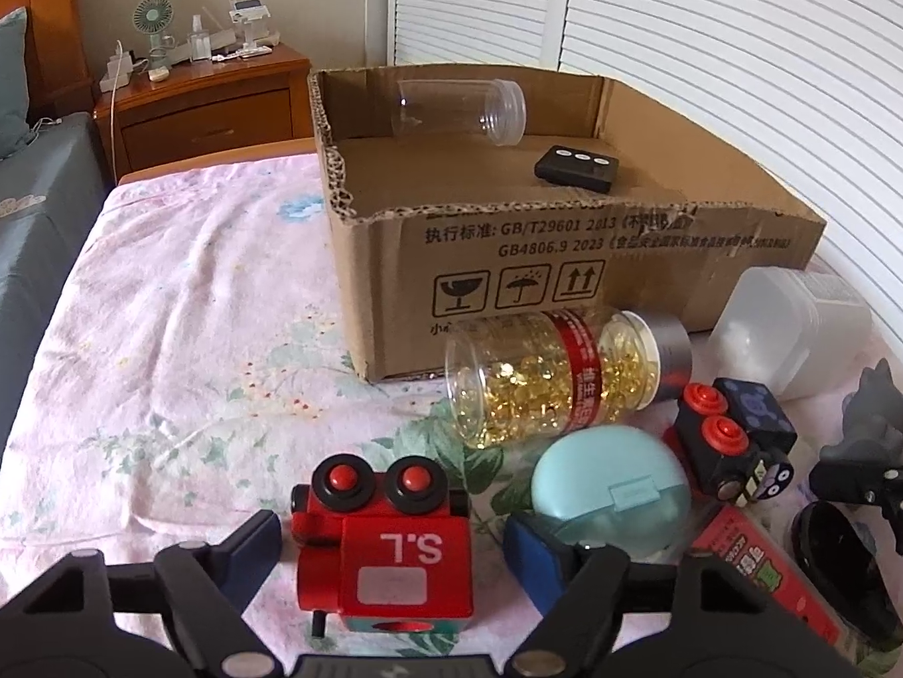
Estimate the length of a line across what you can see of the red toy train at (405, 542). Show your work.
Real size: about 4.6 cm
Endpoints: (301, 546), (469, 540)
Apparent size = sqrt((469 - 301)^2 + (546 - 540)^2) = 168 px
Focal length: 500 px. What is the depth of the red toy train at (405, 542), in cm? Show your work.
Depth = focal length * real size / apparent size = 500 * 4.6 / 168 = 13.7 cm
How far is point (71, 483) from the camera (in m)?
0.166
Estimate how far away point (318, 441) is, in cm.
18.1
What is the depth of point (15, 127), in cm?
65.8
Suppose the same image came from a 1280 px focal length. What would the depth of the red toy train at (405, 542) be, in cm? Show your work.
Depth = focal length * real size / apparent size = 1280 * 4.6 / 168 = 35.0 cm
